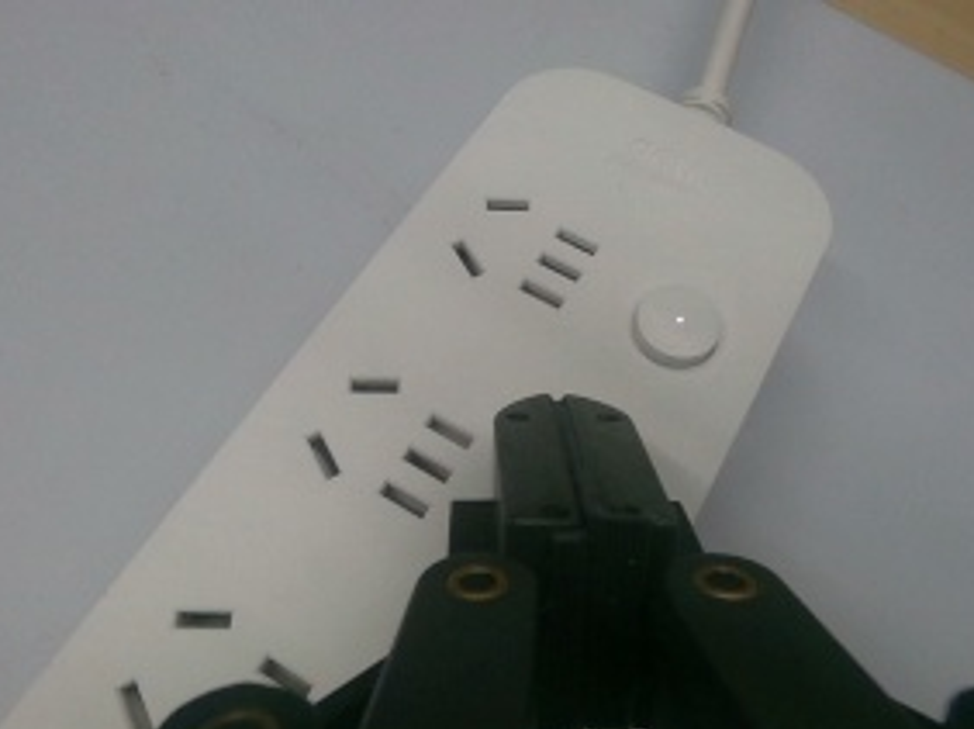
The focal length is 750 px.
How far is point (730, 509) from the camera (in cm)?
14.1
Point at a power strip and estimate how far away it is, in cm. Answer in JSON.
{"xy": [436, 399], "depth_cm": 11.4}
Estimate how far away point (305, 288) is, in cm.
15.4
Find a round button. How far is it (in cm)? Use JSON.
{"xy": [675, 326], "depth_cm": 11.9}
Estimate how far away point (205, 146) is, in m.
0.168
